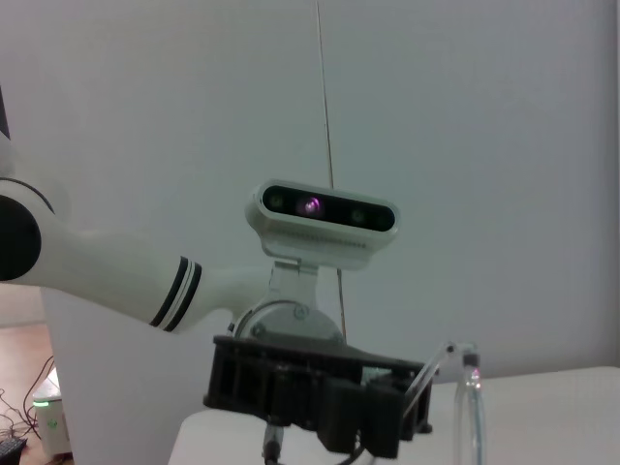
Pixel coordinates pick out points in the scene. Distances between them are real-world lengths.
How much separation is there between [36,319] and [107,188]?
3063 millimetres

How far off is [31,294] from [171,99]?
10.013 feet

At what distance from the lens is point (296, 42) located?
0.710m

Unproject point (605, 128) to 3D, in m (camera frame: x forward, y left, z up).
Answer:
(0.768, -0.375, 0.137)

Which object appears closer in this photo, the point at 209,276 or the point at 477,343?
the point at 209,276

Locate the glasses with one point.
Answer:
(465,388)

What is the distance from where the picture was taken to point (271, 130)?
2.409 ft

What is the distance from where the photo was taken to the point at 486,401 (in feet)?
2.606

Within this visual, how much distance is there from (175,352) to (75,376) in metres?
0.133

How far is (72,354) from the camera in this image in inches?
30.21

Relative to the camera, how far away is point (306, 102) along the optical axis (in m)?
0.729

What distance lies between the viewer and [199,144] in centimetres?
73.1

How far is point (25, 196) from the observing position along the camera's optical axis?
39.5 centimetres

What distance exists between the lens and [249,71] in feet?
2.343

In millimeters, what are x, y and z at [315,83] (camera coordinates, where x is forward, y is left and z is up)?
(724, 1, 185)

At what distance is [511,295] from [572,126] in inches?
9.51

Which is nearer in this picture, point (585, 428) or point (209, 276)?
point (209, 276)

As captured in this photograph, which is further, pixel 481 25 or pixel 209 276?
pixel 481 25
